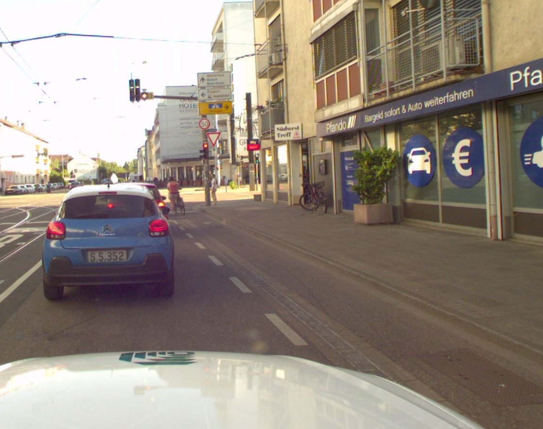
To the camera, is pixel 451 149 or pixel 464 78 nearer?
pixel 464 78

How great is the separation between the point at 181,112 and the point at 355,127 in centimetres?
6247

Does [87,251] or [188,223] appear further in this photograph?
[188,223]

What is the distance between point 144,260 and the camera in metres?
5.47

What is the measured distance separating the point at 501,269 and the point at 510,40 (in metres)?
4.18

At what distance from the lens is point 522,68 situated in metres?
8.18

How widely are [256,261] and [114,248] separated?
363 centimetres

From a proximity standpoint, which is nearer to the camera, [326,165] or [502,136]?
[502,136]

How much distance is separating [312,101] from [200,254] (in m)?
9.44

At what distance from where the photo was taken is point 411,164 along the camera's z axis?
12.1m

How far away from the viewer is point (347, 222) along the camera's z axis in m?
13.2

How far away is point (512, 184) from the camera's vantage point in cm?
940

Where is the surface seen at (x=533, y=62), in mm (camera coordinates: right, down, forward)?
(3741, -2279, 7987)

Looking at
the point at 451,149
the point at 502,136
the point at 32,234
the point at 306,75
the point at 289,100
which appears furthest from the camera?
the point at 289,100

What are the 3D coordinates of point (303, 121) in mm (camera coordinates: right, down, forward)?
(1043, -3467, 17990)

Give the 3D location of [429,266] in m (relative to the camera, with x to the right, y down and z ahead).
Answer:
(2.10, 0.69, 7.43)

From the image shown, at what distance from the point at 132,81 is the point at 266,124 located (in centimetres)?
714

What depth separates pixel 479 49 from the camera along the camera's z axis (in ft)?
31.7

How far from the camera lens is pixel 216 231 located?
13.3 m

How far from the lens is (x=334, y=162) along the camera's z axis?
51.4ft

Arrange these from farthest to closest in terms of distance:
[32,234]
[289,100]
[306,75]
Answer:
[289,100], [306,75], [32,234]

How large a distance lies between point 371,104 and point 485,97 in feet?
11.7

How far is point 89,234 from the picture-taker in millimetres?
5364
